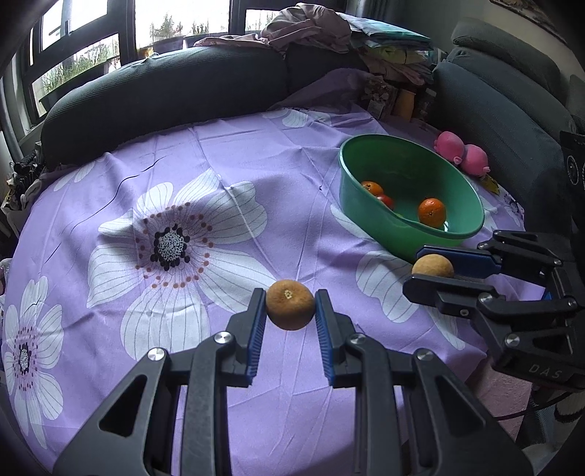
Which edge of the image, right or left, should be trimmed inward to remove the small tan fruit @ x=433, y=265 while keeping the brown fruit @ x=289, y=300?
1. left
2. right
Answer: 2. right
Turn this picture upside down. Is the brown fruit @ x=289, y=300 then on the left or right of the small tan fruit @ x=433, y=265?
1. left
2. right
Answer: 2. right
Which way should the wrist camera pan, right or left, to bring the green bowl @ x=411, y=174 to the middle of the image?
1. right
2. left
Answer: 1. right
